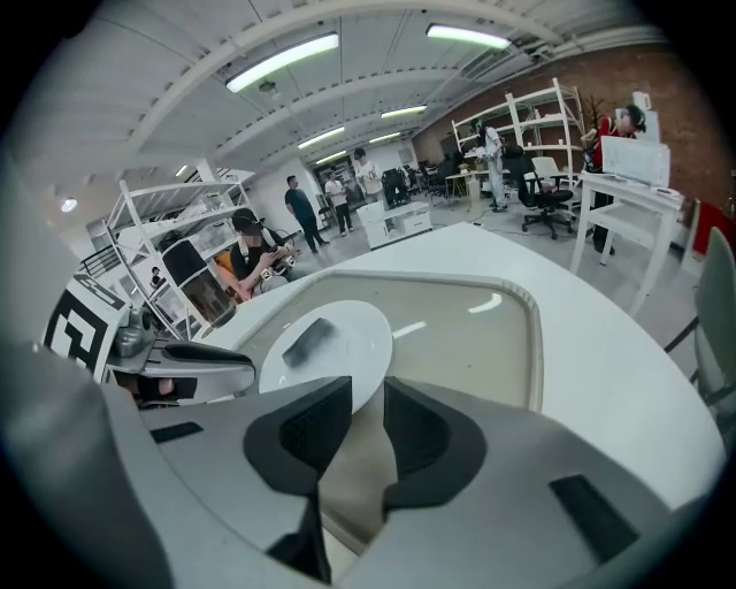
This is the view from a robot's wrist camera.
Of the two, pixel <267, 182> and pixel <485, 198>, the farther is pixel <267, 182>.
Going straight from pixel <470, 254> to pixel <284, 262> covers 140 centimeters.
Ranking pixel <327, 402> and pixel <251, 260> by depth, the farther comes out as pixel <251, 260>.
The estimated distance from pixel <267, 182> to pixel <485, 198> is 581 centimeters.
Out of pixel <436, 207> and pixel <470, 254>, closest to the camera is pixel <470, 254>.
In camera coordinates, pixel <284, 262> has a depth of 135 centimeters.
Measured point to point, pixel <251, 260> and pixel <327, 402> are 156 centimeters apart.
